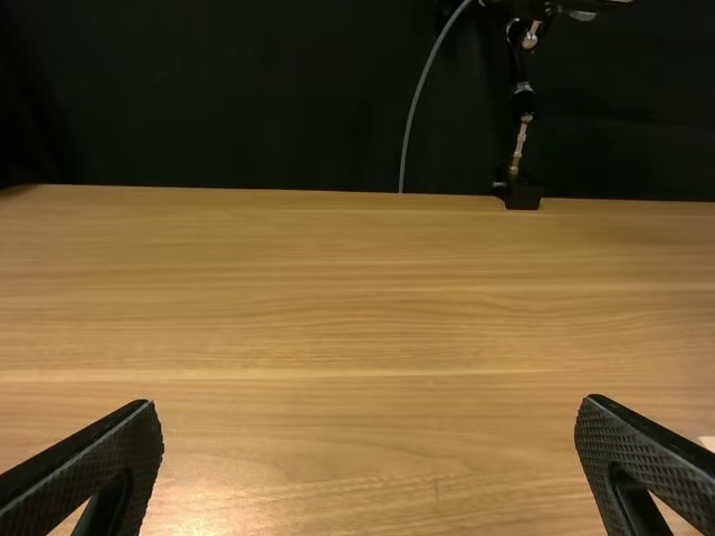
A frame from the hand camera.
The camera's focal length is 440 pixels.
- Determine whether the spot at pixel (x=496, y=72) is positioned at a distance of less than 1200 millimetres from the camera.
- Yes.
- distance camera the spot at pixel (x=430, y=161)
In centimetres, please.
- 66.6 centimetres.
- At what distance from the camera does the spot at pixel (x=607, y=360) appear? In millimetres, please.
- 336 millimetres.
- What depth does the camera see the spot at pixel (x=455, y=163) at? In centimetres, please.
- 67.2 centimetres.
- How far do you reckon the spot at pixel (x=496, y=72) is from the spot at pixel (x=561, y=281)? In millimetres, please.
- 344 millimetres.
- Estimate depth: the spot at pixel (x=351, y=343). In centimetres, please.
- 33.9 centimetres.
